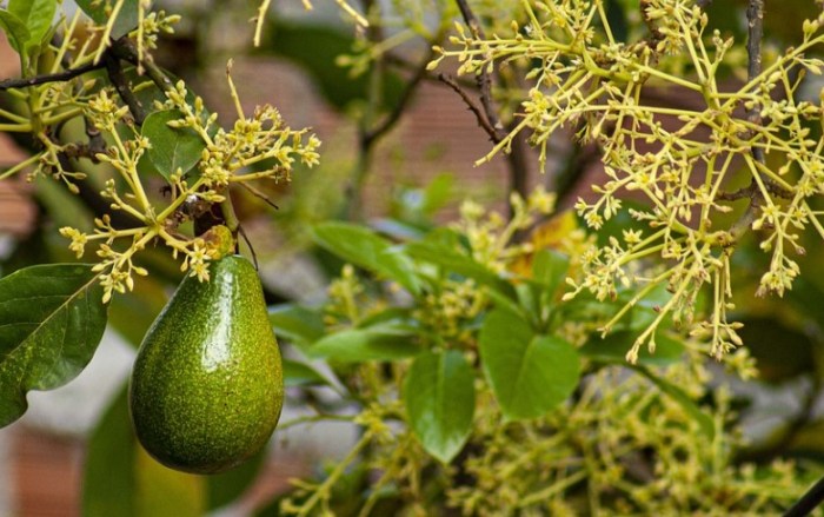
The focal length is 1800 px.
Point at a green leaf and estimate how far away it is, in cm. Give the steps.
Location: (526, 366)
Opposite edges: (485, 320), (559, 403)
Span in the image = sqrt((559 - 485)^2 + (403 - 320)^2) = 111 px
Physical span: about 7.2 cm
Depth = focal length * physical span / span in the image = 1800 * 7.2 / 111 = 116.8 cm
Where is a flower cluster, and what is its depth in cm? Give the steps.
Location: (185, 187)
Opposite edges: (72, 249), (279, 117)
Span in the image = sqrt((279 - 72)^2 + (249 - 117)^2) = 246 px
Physical span: about 11.5 cm
Depth = focal length * physical span / span in the image = 1800 * 11.5 / 246 = 84.1 cm
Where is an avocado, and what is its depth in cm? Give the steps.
Location: (208, 373)
Opposite edges: (187, 470), (232, 256)
Span in the image = sqrt((232 - 187)^2 + (470 - 256)^2) = 219 px
Physical span: about 10.5 cm
Depth = focal length * physical span / span in the image = 1800 * 10.5 / 219 = 86.3 cm
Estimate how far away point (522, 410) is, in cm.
113.9
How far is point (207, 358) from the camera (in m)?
0.857
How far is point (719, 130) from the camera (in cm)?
82.4
